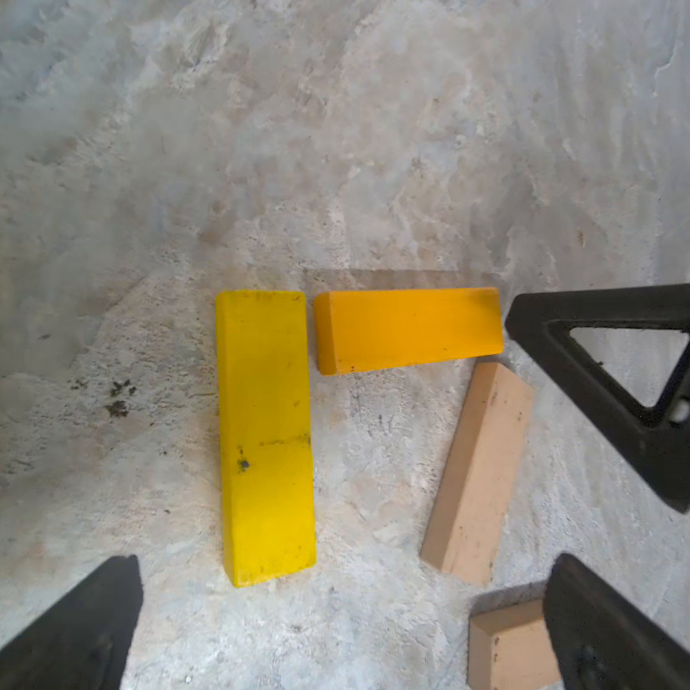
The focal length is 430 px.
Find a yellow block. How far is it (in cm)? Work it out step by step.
Pixel: (259, 320)
Opposite edges: (220, 439), (310, 436)
Size in the image = √((310 − 220)² + (439 − 436)²) = 90 px
Physical size ≈ 2.9 cm
Depth = focal length × physical size ÷ size in the image = 430 × 2.9 ÷ 90 = 13.9 cm
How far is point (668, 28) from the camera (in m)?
0.317
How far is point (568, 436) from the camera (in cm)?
23.4
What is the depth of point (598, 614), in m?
0.072
